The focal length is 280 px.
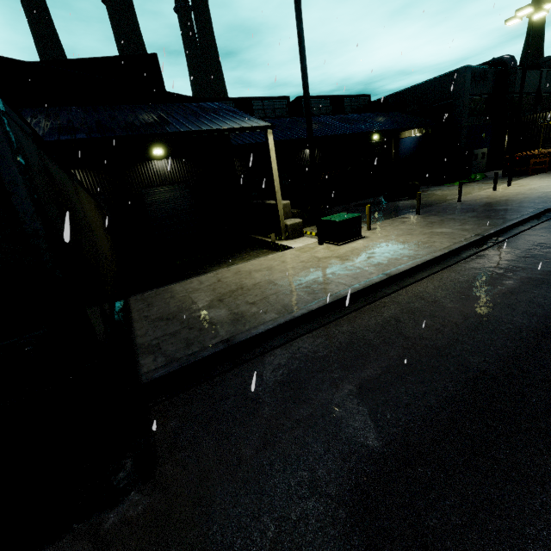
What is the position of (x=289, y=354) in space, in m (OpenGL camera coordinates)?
(0.29, -1.63, -5.71)

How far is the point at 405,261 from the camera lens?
29.2 feet

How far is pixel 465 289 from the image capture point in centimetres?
712

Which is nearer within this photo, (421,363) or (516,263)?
(421,363)

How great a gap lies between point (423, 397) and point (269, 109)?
101 ft

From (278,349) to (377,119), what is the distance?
30.3 m

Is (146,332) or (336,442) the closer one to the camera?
(336,442)

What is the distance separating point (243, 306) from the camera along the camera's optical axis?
24.7ft

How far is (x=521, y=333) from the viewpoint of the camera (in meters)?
5.23

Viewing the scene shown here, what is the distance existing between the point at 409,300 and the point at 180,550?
21.3ft

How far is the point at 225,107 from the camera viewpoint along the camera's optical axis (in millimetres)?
16141

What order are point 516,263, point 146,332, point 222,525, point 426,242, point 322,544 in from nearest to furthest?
1. point 322,544
2. point 222,525
3. point 146,332
4. point 516,263
5. point 426,242

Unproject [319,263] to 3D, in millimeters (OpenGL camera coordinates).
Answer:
(1598, 419, -9930)

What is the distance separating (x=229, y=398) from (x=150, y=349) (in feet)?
8.24

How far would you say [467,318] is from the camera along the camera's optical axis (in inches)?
235

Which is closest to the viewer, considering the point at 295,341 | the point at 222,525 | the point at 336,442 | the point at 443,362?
the point at 222,525

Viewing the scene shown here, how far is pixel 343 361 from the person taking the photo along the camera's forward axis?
5258mm

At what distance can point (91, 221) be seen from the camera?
669cm

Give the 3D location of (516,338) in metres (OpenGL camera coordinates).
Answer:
(4.49, -1.18, -5.12)

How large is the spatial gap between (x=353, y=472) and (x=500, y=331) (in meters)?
4.19

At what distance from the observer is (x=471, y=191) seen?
67.4ft

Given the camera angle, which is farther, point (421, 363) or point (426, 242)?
point (426, 242)

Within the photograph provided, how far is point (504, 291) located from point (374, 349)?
404 centimetres
